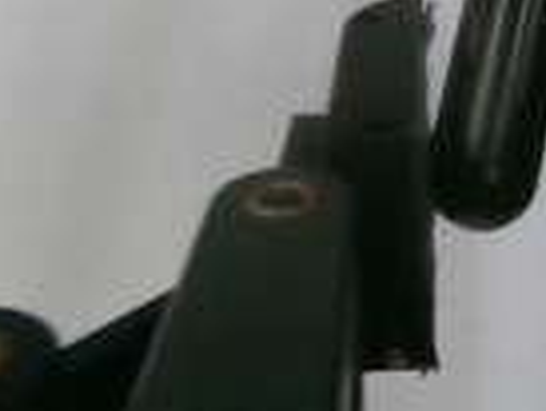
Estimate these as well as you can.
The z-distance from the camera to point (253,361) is 2.5 in.
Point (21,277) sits 7.9 in from the camera.
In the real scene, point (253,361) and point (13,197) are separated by 6.1 in, point to point.
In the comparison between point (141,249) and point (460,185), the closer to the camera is point (460,185).
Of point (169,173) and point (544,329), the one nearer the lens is point (544,329).
